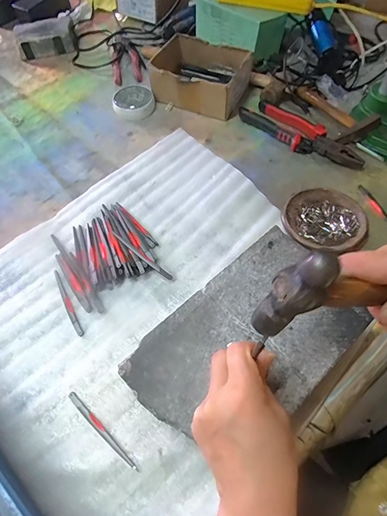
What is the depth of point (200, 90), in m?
0.606
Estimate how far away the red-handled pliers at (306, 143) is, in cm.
57.3
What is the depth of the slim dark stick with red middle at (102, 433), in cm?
36.2
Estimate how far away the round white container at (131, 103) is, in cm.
65.0
